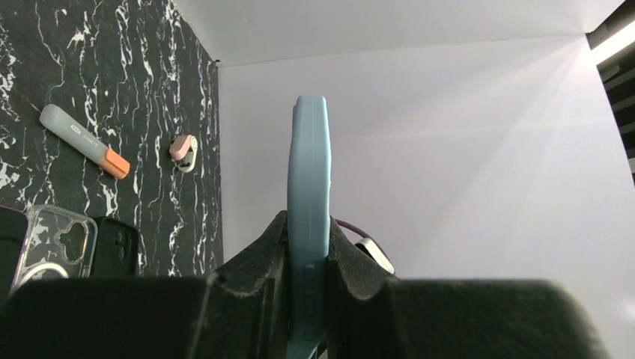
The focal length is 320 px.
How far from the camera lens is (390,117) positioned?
2.679 ft

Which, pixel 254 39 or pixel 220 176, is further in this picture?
pixel 220 176

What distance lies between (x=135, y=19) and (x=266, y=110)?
0.406m

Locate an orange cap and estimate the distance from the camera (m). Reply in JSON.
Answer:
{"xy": [115, 164], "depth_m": 0.372}

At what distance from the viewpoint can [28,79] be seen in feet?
0.945

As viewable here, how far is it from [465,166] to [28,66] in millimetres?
800

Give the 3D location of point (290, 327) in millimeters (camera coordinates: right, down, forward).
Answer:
(-7, 47, 104)

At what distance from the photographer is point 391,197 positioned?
2.577ft

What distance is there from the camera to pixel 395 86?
828 millimetres

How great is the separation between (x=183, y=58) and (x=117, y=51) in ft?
0.713

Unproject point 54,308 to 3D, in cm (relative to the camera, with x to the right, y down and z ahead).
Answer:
(-2.6, 1.3, 3.2)

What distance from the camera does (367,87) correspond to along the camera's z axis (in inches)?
32.84

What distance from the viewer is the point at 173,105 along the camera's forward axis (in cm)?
57.1

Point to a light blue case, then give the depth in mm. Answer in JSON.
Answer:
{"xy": [308, 188], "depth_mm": 96}

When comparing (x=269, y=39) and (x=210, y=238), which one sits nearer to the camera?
(x=210, y=238)

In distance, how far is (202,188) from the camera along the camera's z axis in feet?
2.197

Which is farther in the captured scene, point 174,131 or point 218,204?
point 218,204

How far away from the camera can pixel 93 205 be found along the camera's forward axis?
1.163ft

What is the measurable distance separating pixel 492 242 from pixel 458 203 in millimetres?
117
